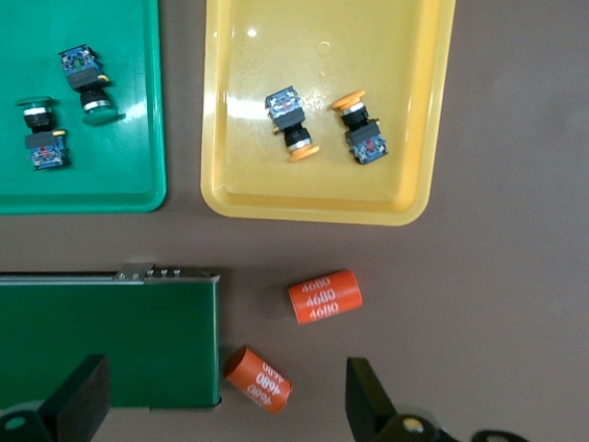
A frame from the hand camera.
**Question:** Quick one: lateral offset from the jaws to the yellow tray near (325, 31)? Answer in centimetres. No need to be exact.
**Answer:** Right: 9 centimeters.

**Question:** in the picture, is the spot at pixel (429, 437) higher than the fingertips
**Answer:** No.

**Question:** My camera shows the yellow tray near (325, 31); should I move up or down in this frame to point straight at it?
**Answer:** Up.

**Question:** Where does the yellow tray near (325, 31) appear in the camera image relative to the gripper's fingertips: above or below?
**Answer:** Above.

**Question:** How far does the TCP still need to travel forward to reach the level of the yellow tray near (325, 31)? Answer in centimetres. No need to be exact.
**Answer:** 32 centimeters.

